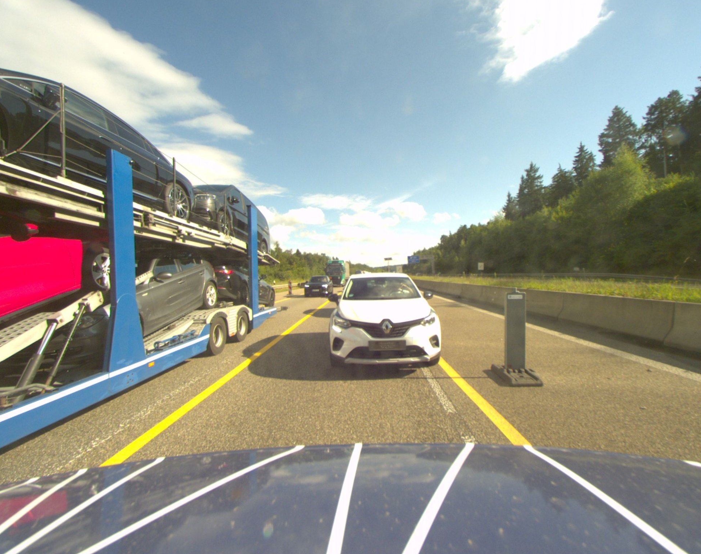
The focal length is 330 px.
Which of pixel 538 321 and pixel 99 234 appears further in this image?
pixel 538 321

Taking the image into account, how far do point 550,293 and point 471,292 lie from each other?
7.65m

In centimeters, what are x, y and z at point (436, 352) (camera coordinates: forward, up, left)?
(487, -113, -129)

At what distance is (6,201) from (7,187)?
141 millimetres

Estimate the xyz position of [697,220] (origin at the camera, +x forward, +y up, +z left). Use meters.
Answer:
(26.90, 4.71, -29.24)

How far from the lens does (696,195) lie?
29576mm

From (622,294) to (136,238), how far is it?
1094 cm

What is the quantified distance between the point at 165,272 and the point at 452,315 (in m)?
9.65

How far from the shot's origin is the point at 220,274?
8334 millimetres

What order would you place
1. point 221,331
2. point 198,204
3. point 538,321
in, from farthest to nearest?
1. point 538,321
2. point 198,204
3. point 221,331

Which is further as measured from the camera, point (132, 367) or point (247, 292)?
point (247, 292)

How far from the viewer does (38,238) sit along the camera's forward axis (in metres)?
3.99

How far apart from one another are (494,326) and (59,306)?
9705mm

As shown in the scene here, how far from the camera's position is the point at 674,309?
243 inches

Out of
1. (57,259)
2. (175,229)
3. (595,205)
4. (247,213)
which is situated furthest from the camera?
(595,205)

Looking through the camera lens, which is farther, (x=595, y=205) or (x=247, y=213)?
(x=595, y=205)

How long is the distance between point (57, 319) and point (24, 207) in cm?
161

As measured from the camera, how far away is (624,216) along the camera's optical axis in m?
34.6

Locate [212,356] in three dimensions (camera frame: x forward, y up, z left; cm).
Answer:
(650, -155, 269)

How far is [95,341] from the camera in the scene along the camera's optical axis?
4266 mm

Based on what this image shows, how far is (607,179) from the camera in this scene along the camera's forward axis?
119 ft

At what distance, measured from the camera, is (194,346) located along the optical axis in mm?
5876

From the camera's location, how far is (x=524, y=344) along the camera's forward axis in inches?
175
